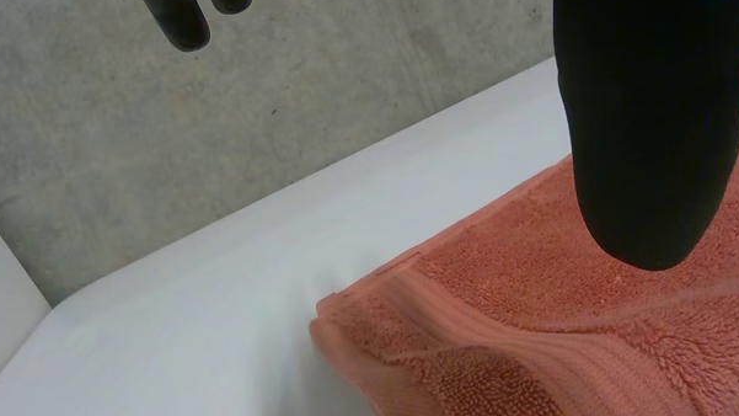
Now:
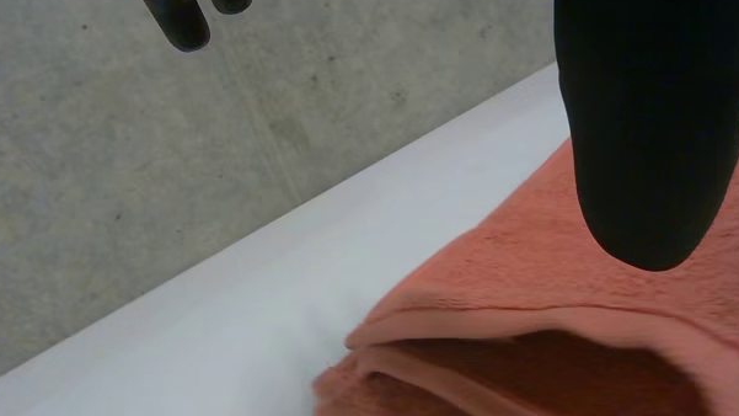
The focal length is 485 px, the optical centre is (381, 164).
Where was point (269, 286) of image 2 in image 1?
[422, 172]
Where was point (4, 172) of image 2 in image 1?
[185, 64]
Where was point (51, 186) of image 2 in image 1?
[221, 79]
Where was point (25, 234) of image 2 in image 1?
[200, 120]
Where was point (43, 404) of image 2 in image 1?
[230, 254]
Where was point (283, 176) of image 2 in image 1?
[419, 85]
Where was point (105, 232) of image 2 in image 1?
[263, 124]
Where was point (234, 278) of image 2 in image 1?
[382, 169]
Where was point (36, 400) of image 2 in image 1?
[222, 252]
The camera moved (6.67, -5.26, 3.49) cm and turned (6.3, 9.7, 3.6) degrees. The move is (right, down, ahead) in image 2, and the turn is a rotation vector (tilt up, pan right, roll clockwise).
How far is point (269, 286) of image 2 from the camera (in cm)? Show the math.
In image 1: (422, 172)
Lens distortion: small
Without the rotation = (422, 172) rotated by (-6.3, -9.7, -3.6) degrees = (342, 226)
Parallax in x = 342 − 269 = 73 px
Pixels from centre = 342 − 381 = -39 px
Depth = (focal length × move right − pixels from centre × move ahead) / parallax = (485 × 6.67 − (-39) × 3.49) / 73 = (3234.95 − (-136.11)) / 73 = 3371.06 / 73 = 46.2 cm
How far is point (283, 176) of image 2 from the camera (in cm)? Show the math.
In image 1: (419, 85)
Lens distortion: small
Without the rotation = (419, 85) rotated by (-6.3, -9.7, -3.6) degrees = (333, 139)
Parallax in x = 333 − 283 = 50 px
Pixels from centre = 333 − 381 = -48 px
Depth = (focal length × move right − pixels from centre × move ahead) / parallax = (485 × 6.67 − (-48) × 3.49) / 50 = (3234.95 − (-167.52)) / 50 = 3402.47 / 50 = 68.0 cm
